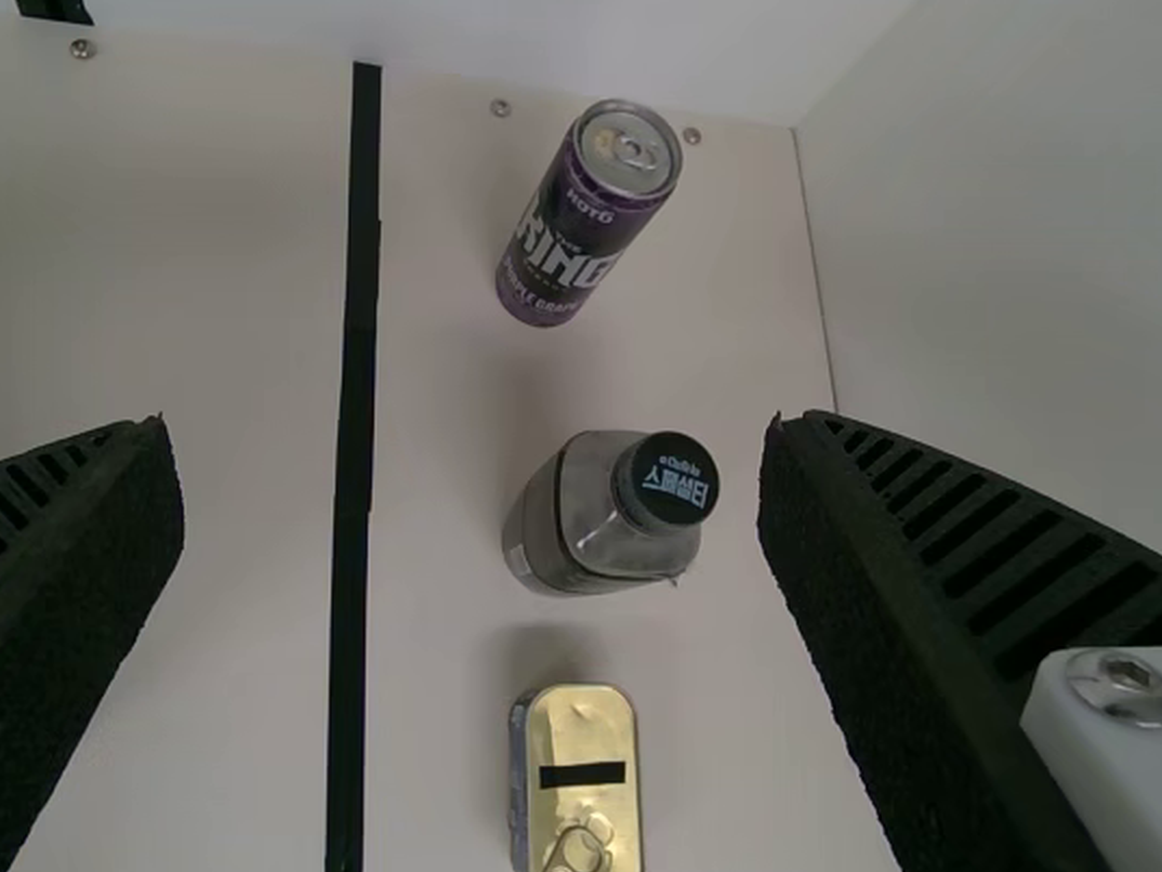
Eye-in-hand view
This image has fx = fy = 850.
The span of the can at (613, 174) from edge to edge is 5.4 centimeters.
